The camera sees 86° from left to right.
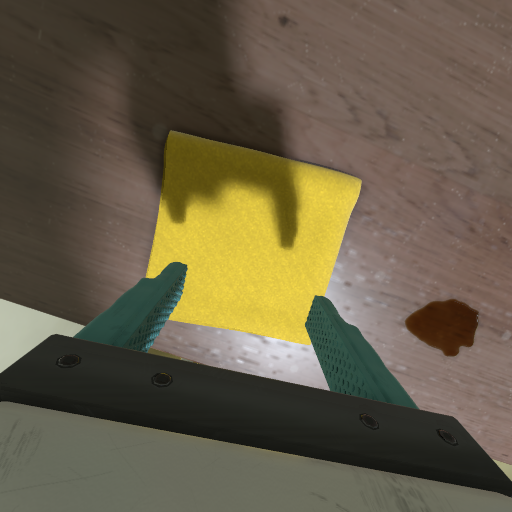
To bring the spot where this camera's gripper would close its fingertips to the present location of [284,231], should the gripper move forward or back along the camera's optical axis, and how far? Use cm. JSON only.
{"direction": "forward", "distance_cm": 6.7}

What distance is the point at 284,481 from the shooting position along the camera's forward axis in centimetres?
4.7

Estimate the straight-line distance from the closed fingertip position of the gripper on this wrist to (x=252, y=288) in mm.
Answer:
80

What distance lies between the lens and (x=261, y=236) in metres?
0.251

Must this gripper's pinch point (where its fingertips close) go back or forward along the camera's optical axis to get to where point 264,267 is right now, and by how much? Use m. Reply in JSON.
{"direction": "forward", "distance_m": 0.075}

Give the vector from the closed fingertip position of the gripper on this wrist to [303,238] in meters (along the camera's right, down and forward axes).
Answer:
(0.049, -0.043, 0.069)

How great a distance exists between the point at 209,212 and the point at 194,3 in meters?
0.158

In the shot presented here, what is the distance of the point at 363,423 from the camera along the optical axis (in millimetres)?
65

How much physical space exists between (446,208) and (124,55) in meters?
0.304

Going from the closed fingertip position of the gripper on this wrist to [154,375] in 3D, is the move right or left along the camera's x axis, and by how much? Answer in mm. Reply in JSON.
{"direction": "left", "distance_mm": 18}

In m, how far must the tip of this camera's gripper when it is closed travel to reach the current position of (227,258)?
0.079

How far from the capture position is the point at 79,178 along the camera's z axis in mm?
239

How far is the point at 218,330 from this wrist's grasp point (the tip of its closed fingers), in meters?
0.111

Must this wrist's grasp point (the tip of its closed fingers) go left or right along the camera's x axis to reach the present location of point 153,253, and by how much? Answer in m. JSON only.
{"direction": "left", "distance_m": 0.088}

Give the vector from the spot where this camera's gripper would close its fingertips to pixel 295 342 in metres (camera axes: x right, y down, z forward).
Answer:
(0.045, 0.060, 0.092)

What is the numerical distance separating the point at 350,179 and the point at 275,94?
0.094m

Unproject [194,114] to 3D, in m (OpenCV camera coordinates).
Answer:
(-0.051, -0.118, 0.228)

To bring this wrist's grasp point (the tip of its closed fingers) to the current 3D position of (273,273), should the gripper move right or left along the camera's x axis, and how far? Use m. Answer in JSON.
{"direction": "right", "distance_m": 0.022}

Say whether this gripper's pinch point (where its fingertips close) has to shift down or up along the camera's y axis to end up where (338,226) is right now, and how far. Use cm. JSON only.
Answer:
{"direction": "up", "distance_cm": 5.4}

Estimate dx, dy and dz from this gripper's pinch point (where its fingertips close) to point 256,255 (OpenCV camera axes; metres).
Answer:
(0.006, -0.027, 0.072)
